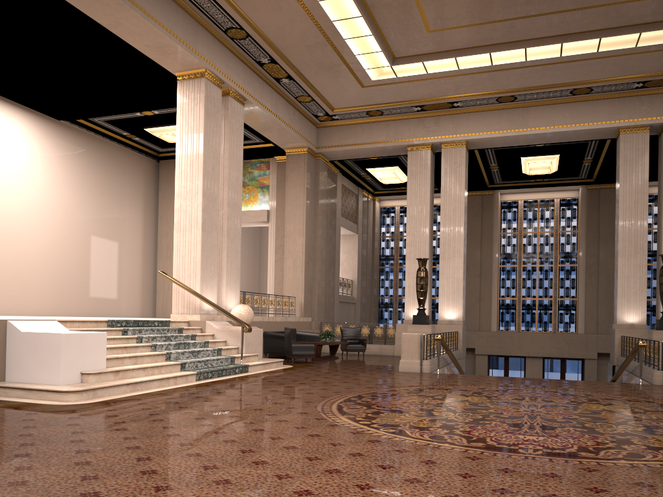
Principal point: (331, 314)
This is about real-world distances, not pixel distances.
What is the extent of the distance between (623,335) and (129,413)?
43.4 ft

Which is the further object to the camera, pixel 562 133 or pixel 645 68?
pixel 562 133

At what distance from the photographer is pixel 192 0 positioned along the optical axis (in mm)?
11133

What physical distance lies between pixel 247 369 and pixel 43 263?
7.83 meters

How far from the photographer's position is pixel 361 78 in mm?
14787

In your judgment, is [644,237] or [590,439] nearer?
[590,439]

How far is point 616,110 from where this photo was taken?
15194 mm

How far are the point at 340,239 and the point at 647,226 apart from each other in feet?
37.0

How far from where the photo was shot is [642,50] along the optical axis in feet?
42.5

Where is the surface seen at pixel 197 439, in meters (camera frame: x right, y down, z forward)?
(-1.16, 1.09, 4.92)

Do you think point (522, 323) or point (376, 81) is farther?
point (522, 323)

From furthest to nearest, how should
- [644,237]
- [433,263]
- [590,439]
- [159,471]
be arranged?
1. [433,263]
2. [644,237]
3. [590,439]
4. [159,471]

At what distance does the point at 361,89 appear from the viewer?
50.8 ft

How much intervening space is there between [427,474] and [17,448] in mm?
3159

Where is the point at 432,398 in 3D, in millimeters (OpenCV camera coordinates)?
(1388, 1172, 7863)

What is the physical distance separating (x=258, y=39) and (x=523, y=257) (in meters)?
14.5

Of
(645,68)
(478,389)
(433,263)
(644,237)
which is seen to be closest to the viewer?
(478,389)

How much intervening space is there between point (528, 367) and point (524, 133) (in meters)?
9.76

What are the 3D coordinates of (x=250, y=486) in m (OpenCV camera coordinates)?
(-0.51, 1.09, 3.58)

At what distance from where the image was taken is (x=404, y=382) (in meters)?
9.75

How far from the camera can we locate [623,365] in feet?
40.3

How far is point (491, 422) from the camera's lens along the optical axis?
613cm

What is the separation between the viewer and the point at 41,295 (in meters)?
15.2
